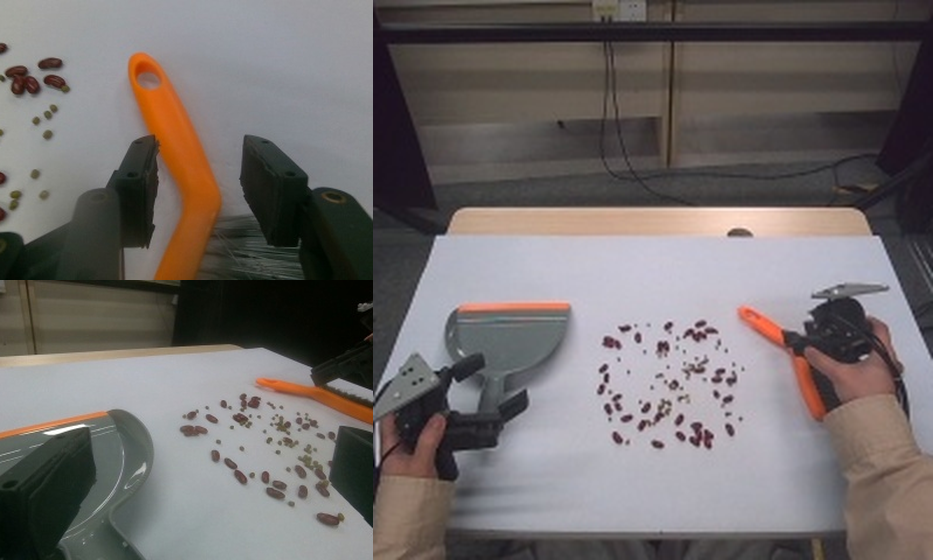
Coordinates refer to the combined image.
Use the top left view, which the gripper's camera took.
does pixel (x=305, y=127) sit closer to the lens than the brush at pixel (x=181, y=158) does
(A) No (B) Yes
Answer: (A) No
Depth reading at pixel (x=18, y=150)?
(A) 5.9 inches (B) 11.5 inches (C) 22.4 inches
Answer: (A) 5.9 inches
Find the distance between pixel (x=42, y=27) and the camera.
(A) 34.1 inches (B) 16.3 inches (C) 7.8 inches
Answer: (C) 7.8 inches
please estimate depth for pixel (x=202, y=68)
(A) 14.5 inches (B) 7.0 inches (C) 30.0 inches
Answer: (B) 7.0 inches
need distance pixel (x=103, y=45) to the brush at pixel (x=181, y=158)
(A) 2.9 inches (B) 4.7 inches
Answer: (B) 4.7 inches
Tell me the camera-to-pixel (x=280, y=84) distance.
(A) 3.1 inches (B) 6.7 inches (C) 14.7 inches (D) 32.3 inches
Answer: (B) 6.7 inches
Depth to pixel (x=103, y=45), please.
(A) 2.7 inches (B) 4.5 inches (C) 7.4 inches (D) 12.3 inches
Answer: (C) 7.4 inches
